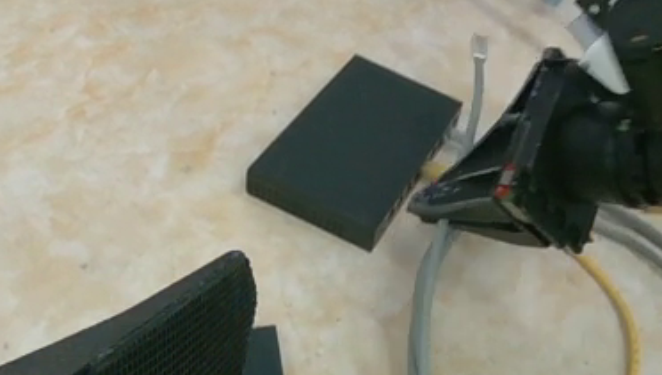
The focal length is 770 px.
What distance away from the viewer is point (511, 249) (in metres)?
0.55

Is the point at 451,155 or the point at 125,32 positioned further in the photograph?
the point at 125,32

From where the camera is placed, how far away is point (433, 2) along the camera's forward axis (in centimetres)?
74.9

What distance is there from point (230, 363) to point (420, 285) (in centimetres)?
36.0

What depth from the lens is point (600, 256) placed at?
55.2 centimetres

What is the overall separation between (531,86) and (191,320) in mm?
351

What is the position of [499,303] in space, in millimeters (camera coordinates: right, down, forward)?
(115, 79, 518)

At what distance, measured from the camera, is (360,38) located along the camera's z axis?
2.296 feet

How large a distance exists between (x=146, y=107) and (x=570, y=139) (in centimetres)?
34.2

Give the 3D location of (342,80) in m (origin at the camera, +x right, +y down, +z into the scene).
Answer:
(0.011, -0.084, 0.616)

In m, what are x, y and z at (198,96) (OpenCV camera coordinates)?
(-0.099, -0.071, 0.624)

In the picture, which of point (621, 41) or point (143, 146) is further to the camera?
point (143, 146)

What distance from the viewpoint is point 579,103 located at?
1.344 ft

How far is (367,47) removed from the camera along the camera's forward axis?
0.69 meters

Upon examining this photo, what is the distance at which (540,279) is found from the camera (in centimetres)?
53.3

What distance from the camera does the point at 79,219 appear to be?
21.12 inches

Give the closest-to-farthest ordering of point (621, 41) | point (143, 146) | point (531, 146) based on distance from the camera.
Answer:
1. point (621, 41)
2. point (531, 146)
3. point (143, 146)

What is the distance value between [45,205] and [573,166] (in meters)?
0.34

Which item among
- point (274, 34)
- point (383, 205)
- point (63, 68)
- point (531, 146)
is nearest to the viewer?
point (531, 146)

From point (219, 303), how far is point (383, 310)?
38.1cm

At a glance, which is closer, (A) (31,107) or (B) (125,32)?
(A) (31,107)

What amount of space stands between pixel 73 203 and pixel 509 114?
0.965 ft

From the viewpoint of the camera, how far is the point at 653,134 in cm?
35.5
